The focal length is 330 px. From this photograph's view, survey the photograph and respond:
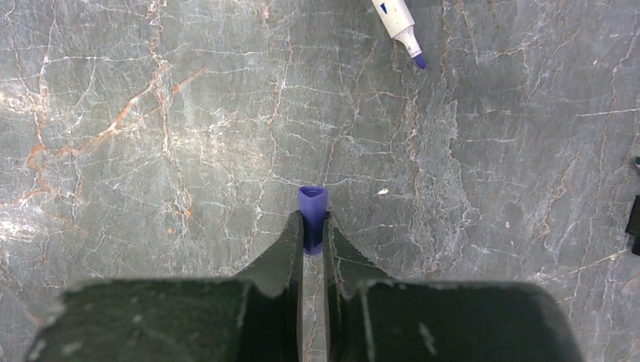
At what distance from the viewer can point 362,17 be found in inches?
6.30

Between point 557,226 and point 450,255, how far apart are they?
0.207ft

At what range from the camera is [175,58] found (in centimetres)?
16.2

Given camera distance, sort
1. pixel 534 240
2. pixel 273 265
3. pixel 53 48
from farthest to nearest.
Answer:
pixel 534 240 > pixel 53 48 > pixel 273 265

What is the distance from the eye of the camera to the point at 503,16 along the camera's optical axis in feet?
0.529

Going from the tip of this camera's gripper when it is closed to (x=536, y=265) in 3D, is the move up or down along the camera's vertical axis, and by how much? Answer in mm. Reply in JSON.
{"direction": "down", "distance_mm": 32}

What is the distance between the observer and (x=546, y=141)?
175 mm

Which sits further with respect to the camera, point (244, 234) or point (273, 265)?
point (244, 234)

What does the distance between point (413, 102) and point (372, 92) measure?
22mm

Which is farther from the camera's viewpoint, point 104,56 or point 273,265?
point 104,56

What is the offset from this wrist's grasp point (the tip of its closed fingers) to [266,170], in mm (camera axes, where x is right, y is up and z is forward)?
(-26, 23, 25)

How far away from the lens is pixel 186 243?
0.182m

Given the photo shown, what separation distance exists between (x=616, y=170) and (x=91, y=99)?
0.931 feet

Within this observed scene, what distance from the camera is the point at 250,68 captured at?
0.537 ft

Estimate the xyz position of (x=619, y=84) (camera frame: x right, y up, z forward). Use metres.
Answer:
(0.157, 0.051, 0.169)

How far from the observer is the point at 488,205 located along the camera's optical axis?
0.182 metres

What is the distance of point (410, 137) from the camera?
17.3cm

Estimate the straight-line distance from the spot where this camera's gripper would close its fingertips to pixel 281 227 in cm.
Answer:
3.8

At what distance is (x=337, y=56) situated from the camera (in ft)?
0.536

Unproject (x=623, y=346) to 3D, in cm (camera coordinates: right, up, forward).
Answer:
(19.0, -10.3, 20.3)

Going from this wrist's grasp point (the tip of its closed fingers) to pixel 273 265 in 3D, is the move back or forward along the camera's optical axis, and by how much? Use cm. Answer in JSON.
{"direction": "back", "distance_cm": 6.2}

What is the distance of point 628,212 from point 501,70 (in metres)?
0.112

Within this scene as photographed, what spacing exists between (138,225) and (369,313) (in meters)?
0.181

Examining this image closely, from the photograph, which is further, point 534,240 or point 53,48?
point 534,240

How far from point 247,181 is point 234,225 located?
26 mm

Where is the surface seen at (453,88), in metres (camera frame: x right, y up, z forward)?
(0.070, 0.048, 0.168)

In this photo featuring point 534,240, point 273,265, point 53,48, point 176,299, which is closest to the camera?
point 176,299
